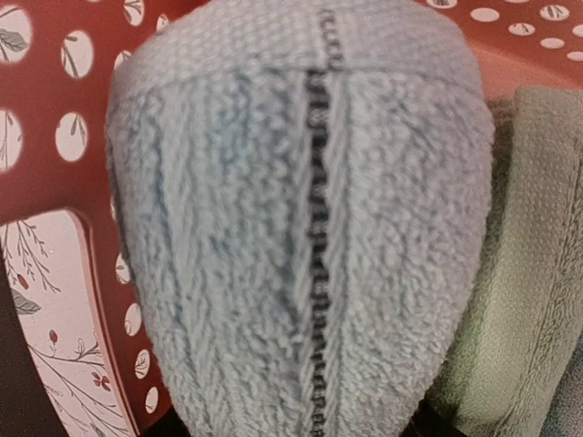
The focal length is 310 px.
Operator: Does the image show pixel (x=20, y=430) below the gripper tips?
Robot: Yes.
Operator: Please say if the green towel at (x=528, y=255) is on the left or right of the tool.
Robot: Right.
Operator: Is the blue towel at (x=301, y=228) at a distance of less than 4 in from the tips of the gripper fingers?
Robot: Yes.
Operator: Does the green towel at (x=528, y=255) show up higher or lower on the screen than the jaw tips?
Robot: Higher.
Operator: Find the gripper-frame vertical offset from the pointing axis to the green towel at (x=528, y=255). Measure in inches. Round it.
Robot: Up 2 in.
